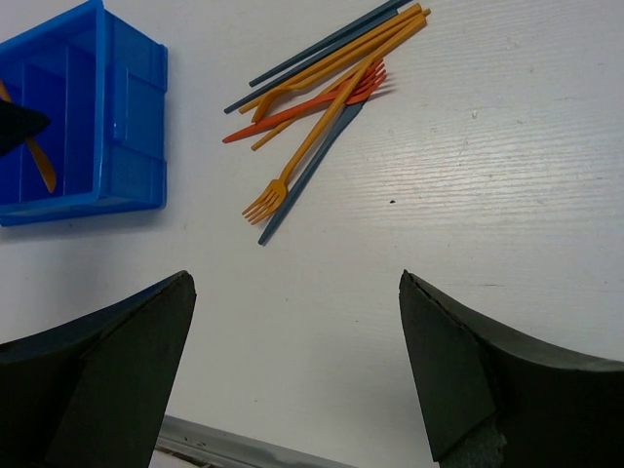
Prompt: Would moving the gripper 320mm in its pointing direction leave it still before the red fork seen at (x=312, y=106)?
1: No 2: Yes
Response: 1: No

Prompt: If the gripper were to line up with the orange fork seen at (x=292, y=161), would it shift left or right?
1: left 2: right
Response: 1: left

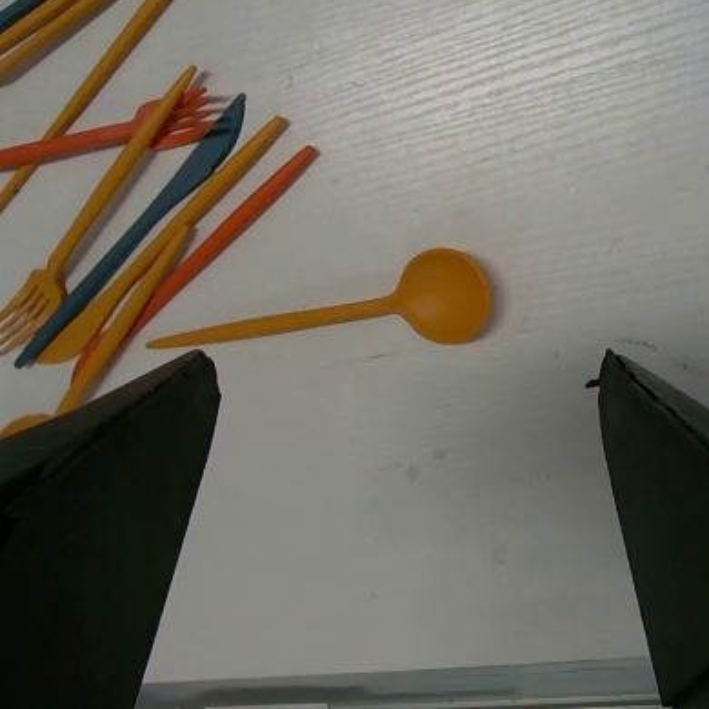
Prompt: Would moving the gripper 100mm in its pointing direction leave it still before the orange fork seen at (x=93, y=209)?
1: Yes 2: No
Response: 1: Yes

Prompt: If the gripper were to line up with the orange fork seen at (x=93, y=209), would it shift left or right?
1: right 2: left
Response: 2: left

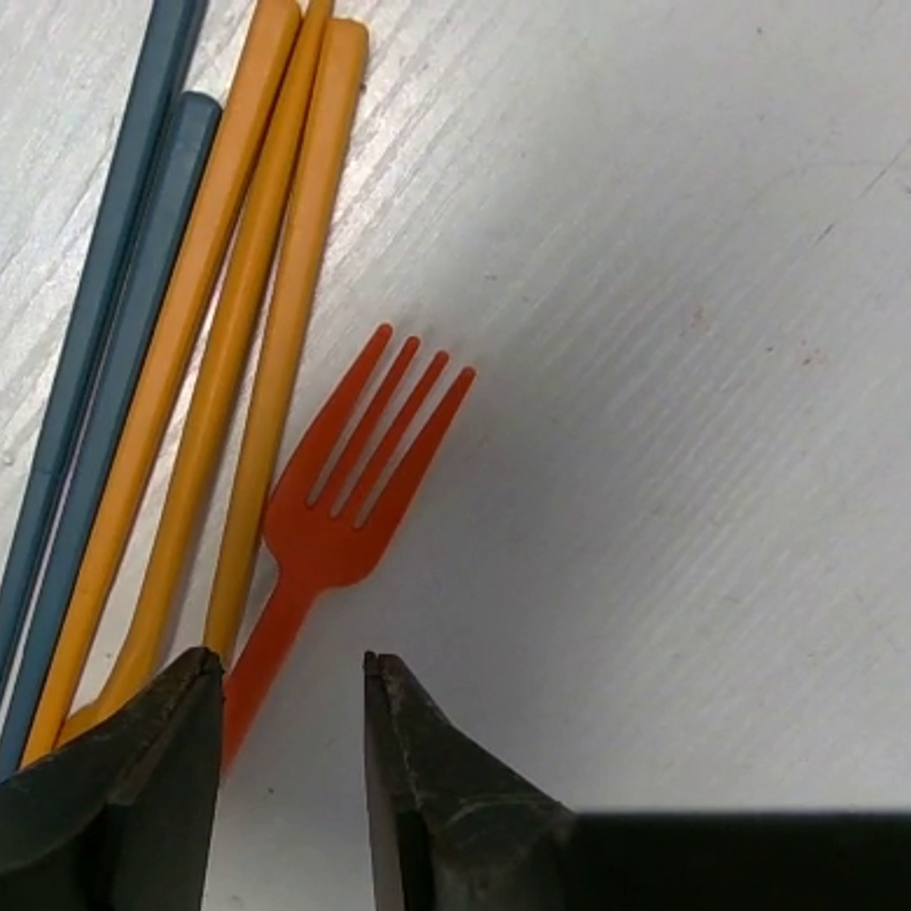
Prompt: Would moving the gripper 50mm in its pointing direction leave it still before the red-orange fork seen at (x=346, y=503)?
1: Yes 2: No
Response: 2: No

